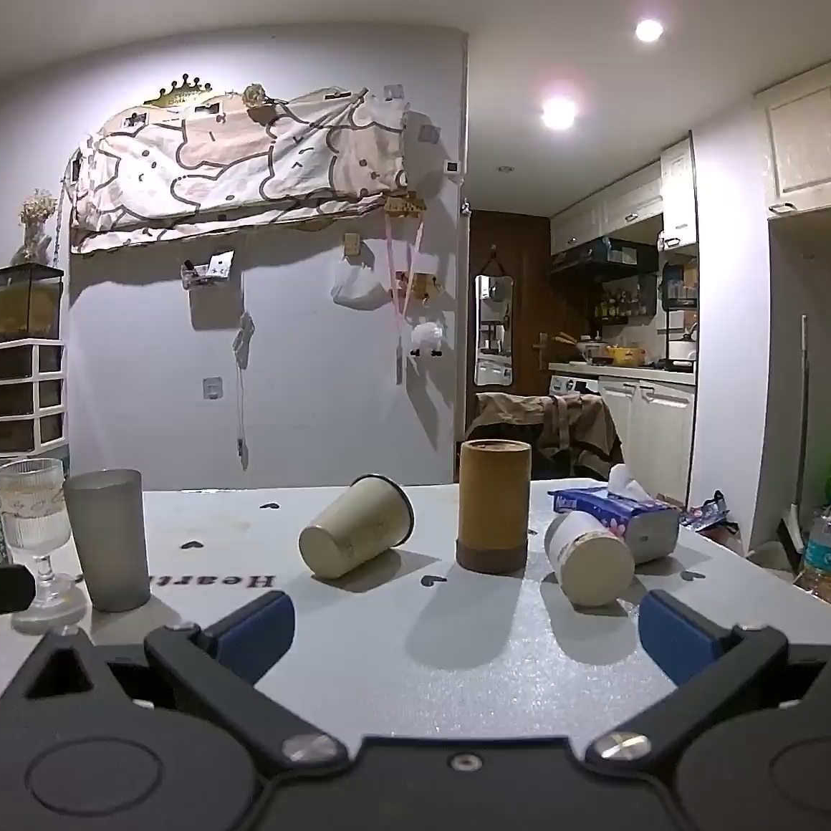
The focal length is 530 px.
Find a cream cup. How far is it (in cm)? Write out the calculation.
Location: (354, 537)
Edges: (335, 499), (375, 558)
Apparent span = √((375 − 335)² + (558 − 499)²) = 71 px
True span ≈ 6.7 cm
Distance from the camera = focal length × true span / apparent span = 530 × 6.7 / 71 = 50.0 cm
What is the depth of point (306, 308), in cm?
128.0
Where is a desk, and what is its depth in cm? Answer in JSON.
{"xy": [459, 654], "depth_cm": 35.9}
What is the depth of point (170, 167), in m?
1.085
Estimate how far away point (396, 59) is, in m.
1.184
